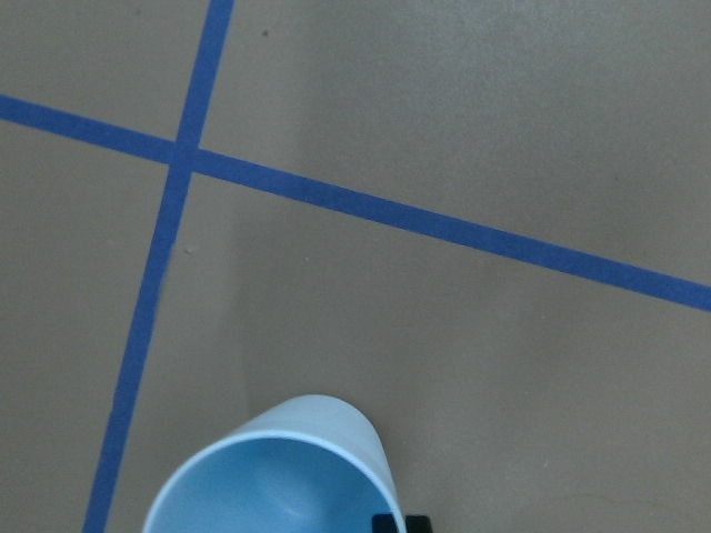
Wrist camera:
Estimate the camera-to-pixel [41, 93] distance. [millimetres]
214
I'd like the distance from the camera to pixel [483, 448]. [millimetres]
216
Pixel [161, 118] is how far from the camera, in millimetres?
212
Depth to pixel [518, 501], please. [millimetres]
217
